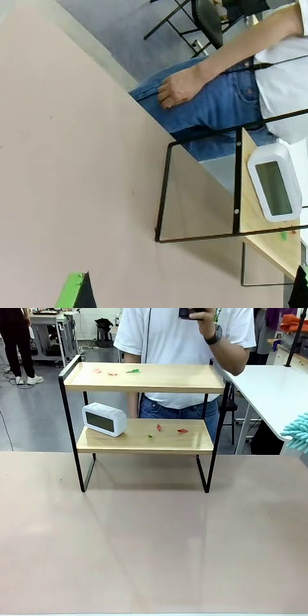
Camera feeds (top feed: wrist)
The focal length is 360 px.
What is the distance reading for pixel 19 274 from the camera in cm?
38.7

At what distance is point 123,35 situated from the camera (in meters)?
2.324

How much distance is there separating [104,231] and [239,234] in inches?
8.15

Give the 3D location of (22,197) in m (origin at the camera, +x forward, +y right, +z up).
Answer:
(0.417, -0.161, -0.052)

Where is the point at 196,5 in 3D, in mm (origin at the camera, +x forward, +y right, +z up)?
(2535, 316, 1118)

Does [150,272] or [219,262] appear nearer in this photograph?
[150,272]

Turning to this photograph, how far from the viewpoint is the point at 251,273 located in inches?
37.43

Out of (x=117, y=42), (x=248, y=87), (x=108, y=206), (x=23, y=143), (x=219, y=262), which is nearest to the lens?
(x=23, y=143)

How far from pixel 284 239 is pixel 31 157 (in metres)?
0.549

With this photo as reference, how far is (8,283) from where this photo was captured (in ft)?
1.219

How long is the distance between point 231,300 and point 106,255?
0.454m

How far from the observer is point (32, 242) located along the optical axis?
1.358ft

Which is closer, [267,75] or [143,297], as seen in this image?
[143,297]

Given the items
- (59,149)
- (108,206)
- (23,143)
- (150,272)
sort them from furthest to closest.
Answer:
1. (150,272)
2. (108,206)
3. (59,149)
4. (23,143)

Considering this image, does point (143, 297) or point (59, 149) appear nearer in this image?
point (59, 149)

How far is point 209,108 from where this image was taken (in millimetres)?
924

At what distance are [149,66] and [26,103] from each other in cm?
212.4

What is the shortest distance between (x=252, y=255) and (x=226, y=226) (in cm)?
18.3

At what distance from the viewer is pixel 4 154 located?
41.1cm

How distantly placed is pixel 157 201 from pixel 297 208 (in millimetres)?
253

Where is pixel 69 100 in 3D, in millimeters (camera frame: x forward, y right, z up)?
(524, -125, 81)

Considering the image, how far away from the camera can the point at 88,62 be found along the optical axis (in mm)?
578

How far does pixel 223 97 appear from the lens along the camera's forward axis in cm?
90.8
